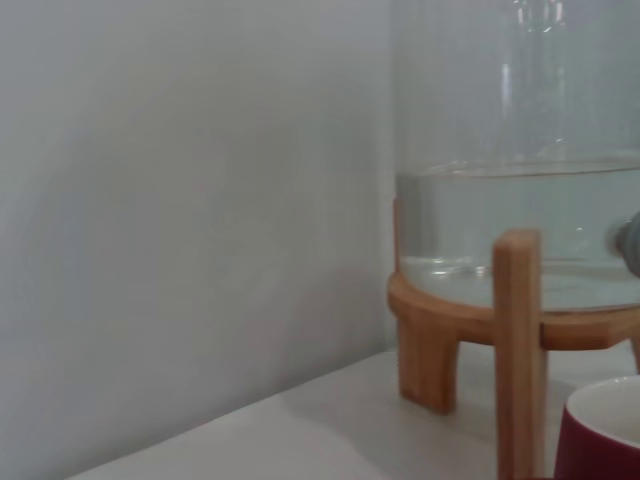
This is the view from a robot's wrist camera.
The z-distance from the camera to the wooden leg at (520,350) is 25.2 centimetres.
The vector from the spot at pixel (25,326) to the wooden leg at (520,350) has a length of 26.1 centimetres.
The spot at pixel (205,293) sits 41.1 centimetres from the camera.
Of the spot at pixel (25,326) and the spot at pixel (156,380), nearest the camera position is the spot at pixel (25,326).
